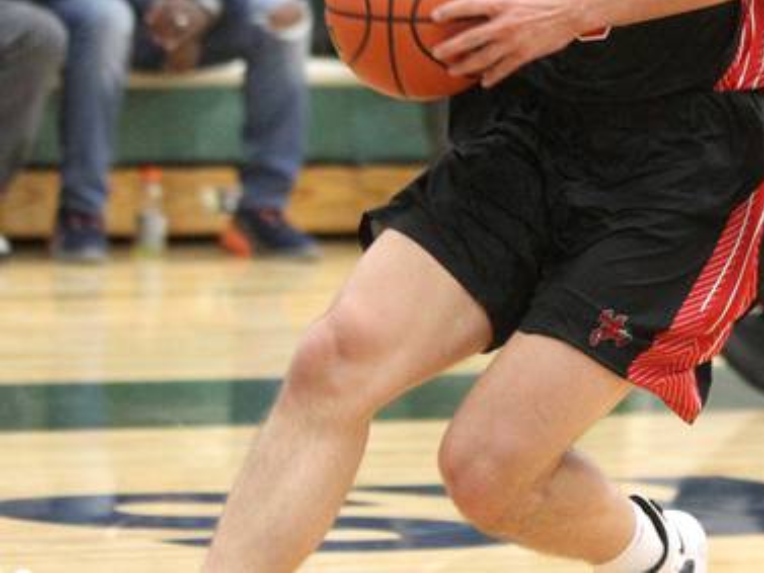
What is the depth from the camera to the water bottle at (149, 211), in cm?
1420.3
